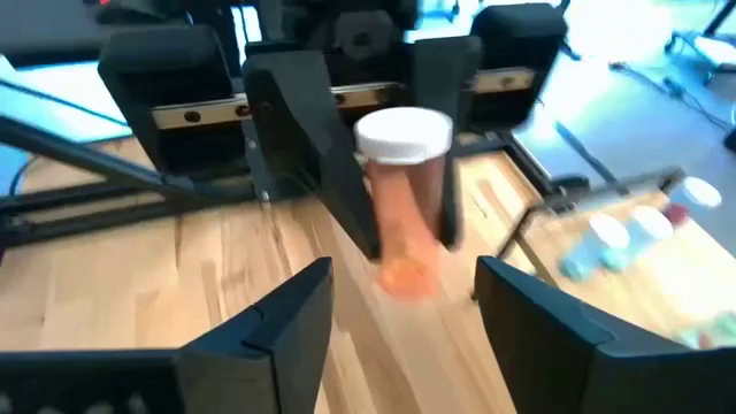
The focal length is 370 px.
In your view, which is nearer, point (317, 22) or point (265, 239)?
point (317, 22)

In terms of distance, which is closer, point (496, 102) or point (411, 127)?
point (411, 127)

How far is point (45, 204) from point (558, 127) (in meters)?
2.365

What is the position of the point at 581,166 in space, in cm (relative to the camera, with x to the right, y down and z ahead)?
(112.5, -23.1, 201.7)

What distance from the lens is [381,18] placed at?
0.162 metres

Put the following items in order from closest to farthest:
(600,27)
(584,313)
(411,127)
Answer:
(584,313), (411,127), (600,27)

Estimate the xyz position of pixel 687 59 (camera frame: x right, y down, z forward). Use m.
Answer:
(2.439, -1.168, 2.880)

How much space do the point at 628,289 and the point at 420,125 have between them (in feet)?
1.062

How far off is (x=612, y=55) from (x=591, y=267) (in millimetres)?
3221

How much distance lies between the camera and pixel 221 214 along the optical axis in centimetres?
50.6

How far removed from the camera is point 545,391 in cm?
7.1

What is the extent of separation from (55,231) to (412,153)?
53.1 centimetres

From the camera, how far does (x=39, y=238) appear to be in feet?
1.457

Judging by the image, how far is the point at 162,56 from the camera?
12.4 centimetres

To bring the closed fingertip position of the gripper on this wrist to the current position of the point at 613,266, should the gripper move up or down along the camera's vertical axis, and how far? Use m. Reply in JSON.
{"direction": "down", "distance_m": 0.034}

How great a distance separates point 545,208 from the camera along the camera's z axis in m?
0.338

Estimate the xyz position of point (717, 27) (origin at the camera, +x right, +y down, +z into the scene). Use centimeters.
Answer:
(266.8, -141.7, 288.6)

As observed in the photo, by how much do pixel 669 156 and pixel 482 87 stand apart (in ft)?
8.528

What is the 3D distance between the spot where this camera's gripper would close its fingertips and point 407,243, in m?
0.009

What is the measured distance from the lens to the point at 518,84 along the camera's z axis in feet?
0.561

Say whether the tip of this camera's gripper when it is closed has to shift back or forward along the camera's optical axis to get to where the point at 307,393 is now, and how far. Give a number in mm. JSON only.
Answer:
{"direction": "back", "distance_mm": 30}

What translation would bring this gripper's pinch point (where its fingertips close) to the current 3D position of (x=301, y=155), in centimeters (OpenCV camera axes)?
(-3.7, -3.7, 2.4)

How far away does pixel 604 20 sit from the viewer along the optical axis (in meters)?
3.195

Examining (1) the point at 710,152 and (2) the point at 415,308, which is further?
(1) the point at 710,152

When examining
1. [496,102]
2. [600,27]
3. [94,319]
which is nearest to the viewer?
[496,102]

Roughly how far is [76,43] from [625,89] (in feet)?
9.975

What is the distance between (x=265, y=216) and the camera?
512 millimetres
